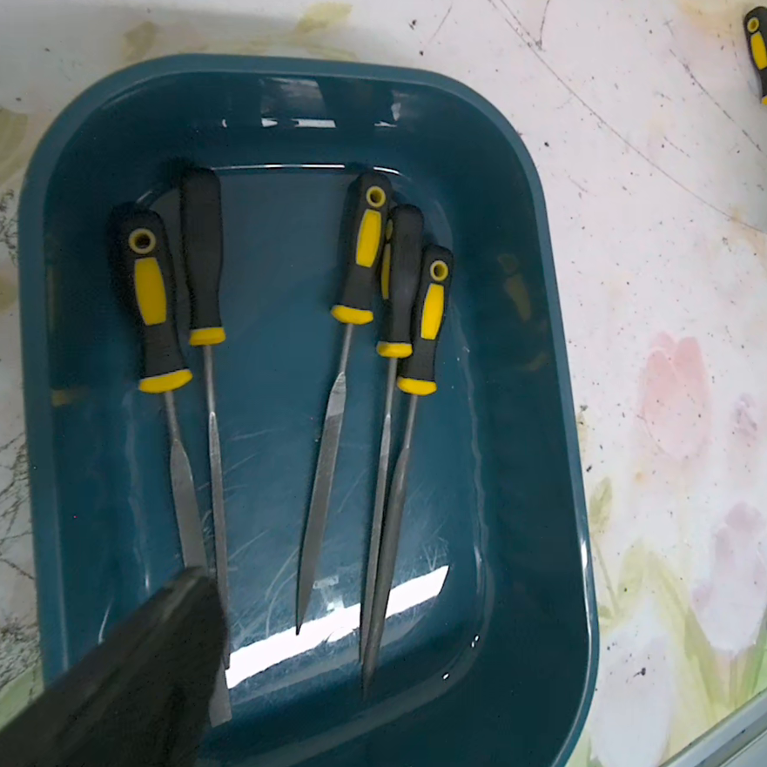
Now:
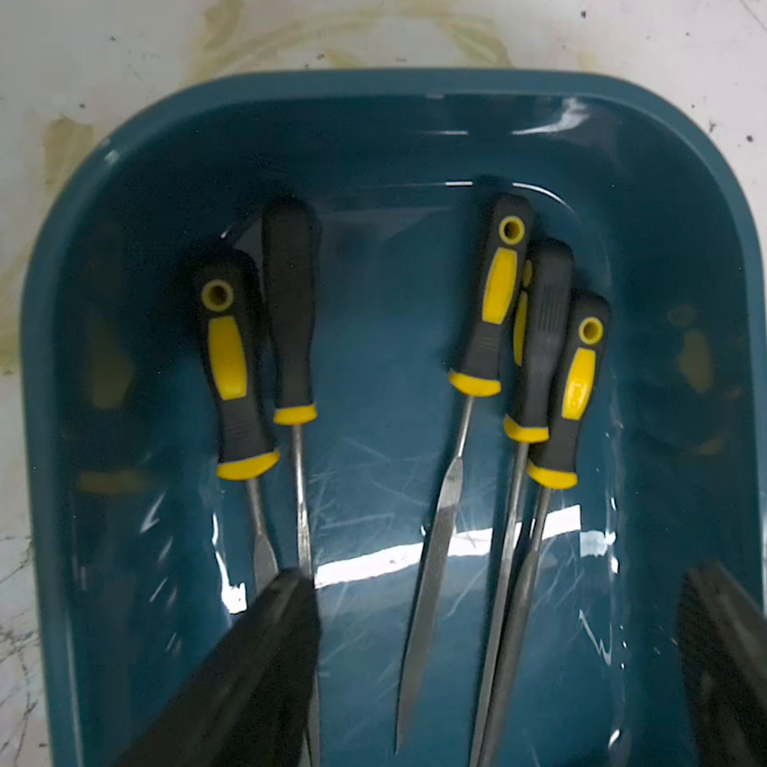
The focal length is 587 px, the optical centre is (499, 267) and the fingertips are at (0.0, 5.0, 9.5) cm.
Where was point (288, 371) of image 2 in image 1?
[200, 303]
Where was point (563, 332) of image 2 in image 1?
[418, 270]
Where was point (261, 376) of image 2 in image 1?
[176, 309]
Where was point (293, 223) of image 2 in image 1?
[205, 184]
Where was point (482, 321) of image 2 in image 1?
[356, 264]
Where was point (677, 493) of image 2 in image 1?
[513, 402]
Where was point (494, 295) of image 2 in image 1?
[364, 245]
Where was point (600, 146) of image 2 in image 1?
[438, 136]
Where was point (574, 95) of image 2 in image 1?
[418, 86]
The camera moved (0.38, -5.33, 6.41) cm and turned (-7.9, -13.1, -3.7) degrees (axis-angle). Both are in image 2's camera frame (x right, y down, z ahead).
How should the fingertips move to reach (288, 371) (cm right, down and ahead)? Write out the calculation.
In image 1: (200, 303)
Lens distortion: small
Corrected for the turn = (200, 303) rotated by (7.9, 13.1, 3.7) degrees = (354, 208)
Disparity in y = 208 - 371 = -163 px
Pixels from centre = 208 - 267 = -59 px
Depth = (focal length * move down - pixels from centre * move ahead) / disparity = (587 * (-5.33) - (-59) * 6.41) / (-163) = (-3128.71 - (-378.19)) / (-163) = -2750.52 / (-163) = 16.9 cm
Right of the camera: about -6.1 cm
Down from the camera: about 2.8 cm
Offset = (right, down, depth) - fingertips = (-6.1, 2.8, 16.9) - (0.0, 5.0, 9.5) = (-6.1, -2.2, 7.4) cm
Would the fingertips close on that exact spot? no
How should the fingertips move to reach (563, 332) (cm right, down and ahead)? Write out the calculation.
In image 1: (418, 270)
Lens distortion: small
Corrected for the turn = (418, 270) rotated by (7.9, 13.1, 3.7) degrees = (555, 188)
Disparity in y = 188 - 332 = -144 px
Pixels from centre = 188 - 267 = -79 px
Depth = (focal length * move down - pixels from centre * move ahead) / disparity = (587 * (-5.33) - (-79) * 6.41) / (-144) = (-3128.71 - (-506.39)) / (-144) = -2622.32 / (-144) = 18.2 cm
Right of the camera = (x - centre x) * depth / focal length = (563 - 499) * 18.2 / 587 = 2.0 cm
Down from the camera = (y - centre y) * depth / focal length = (332 - 267) * 18.2 / 587 = 2.0 cm
Offset = (right, down, depth) - fingertips = (2.0, 2.0, 18.2) - (0.0, 5.0, 9.5) = (2.0, -3.0, 8.7) cm
Would the fingertips close on that exact spot? no
